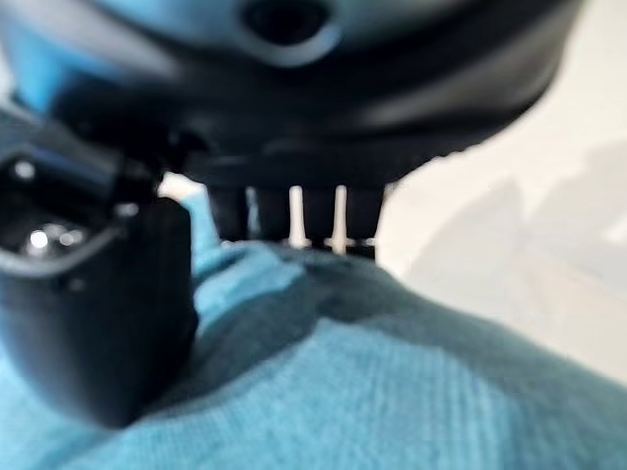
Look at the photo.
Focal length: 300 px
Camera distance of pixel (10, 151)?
Pixel (10, 151) sits about 55 mm away.
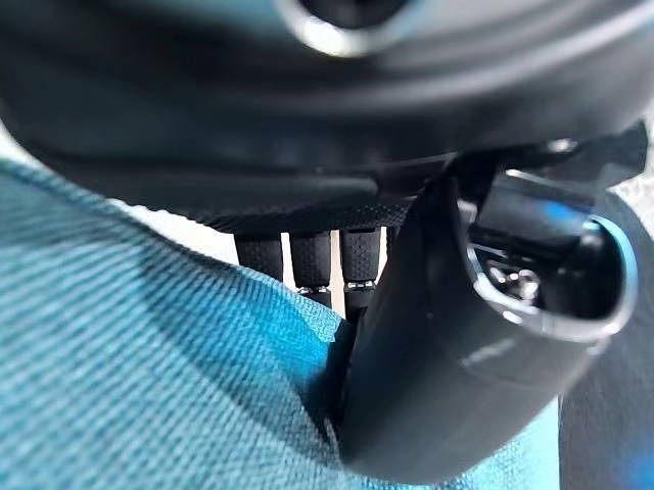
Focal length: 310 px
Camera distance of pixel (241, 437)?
Pixel (241, 437) sits about 61 mm away.
